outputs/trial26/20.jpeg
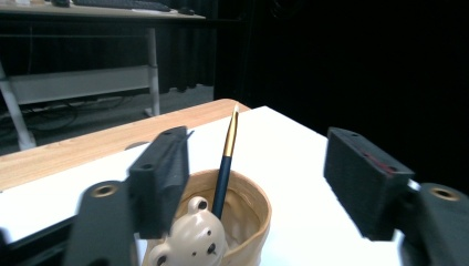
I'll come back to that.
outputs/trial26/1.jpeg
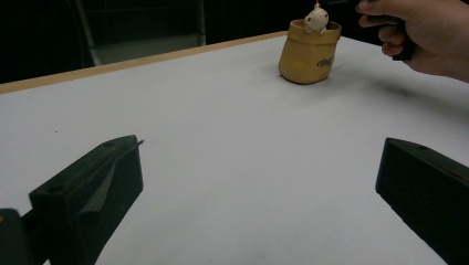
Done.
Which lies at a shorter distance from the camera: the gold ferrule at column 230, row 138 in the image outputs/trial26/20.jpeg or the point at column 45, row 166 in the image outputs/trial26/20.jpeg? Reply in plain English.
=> Between the point at column 45, row 166 in the image outputs/trial26/20.jpeg and the gold ferrule at column 230, row 138 in the image outputs/trial26/20.jpeg, the nearer to the camera turns out to be the gold ferrule at column 230, row 138 in the image outputs/trial26/20.jpeg.
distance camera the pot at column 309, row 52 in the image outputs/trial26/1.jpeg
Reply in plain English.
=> The pot at column 309, row 52 in the image outputs/trial26/1.jpeg has a depth from the camera of 0.33 m.
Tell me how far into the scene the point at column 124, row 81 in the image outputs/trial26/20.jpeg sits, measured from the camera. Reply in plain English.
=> From where the picture was taken, the point at column 124, row 81 in the image outputs/trial26/20.jpeg is about 1.54 m away.
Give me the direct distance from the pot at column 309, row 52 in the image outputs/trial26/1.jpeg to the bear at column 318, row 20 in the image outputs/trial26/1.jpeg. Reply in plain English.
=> The distance separating the pot at column 309, row 52 in the image outputs/trial26/1.jpeg and the bear at column 318, row 20 in the image outputs/trial26/1.jpeg is roughly 0.04 m.
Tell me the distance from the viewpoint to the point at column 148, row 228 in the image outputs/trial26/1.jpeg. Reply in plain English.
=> The point at column 148, row 228 in the image outputs/trial26/1.jpeg lies at roughly 0.16 m from the camera.
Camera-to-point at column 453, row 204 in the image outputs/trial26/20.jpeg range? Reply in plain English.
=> The z-distance from the camera to the point at column 453, row 204 in the image outputs/trial26/20.jpeg is 0.06 m.
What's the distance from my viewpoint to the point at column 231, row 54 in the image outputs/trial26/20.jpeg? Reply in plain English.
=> The point at column 231, row 54 in the image outputs/trial26/20.jpeg sits 1.23 m from the camera.
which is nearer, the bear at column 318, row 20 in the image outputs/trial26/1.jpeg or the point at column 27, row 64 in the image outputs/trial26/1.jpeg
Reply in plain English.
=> Between the bear at column 318, row 20 in the image outputs/trial26/1.jpeg and the point at column 27, row 64 in the image outputs/trial26/1.jpeg, the one closer to the camera is the bear at column 318, row 20 in the image outputs/trial26/1.jpeg.
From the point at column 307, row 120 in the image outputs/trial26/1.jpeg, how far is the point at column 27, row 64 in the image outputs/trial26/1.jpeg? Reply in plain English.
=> Taking depth into account, the point at column 307, row 120 in the image outputs/trial26/1.jpeg and the point at column 27, row 64 in the image outputs/trial26/1.jpeg are 1.58 m apart.
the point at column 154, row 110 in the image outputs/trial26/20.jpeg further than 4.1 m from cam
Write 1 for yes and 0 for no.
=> 0
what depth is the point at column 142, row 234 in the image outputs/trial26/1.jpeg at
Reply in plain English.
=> The depth of the point at column 142, row 234 in the image outputs/trial26/1.jpeg is 0.16 m.
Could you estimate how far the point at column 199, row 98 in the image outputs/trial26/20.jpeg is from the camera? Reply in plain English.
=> The camera sees the point at column 199, row 98 in the image outputs/trial26/20.jpeg at a depth of 2.14 m.
